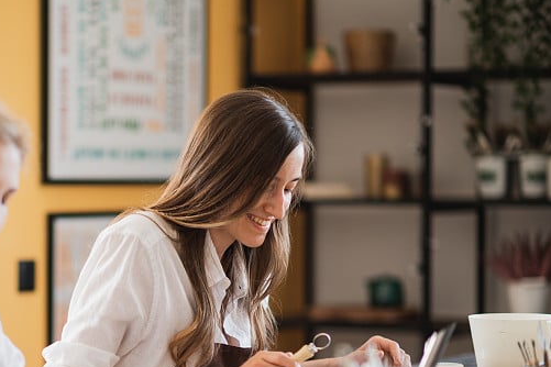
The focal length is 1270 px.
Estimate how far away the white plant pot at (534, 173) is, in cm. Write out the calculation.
Edge pixels: (532, 153), (532, 198)
Actual size: about 16.7 cm
Apparent size = 198 - 153 = 45 px
Distance = focal length * actual size / apparent size = 1270 * 16.7 / 45 = 471.3 cm
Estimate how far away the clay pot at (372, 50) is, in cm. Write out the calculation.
Edge pixels: (344, 45), (395, 45)
Actual size: about 20.0 cm
Apparent size = 395 - 344 = 51 px
Distance = focal length * actual size / apparent size = 1270 * 20.0 / 51 = 498.0 cm
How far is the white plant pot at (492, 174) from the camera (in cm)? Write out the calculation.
Edge pixels: (490, 154), (490, 199)
Actual size: about 16.7 cm
Apparent size = 199 - 154 = 45 px
Distance = focal length * actual size / apparent size = 1270 * 16.7 / 45 = 471.3 cm
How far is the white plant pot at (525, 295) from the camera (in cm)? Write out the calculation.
Edge pixels: (506, 294), (549, 294)
Actual size: about 15.5 cm
Apparent size = 549 - 506 = 43 px
Distance = focal length * actual size / apparent size = 1270 * 15.5 / 43 = 457.8 cm
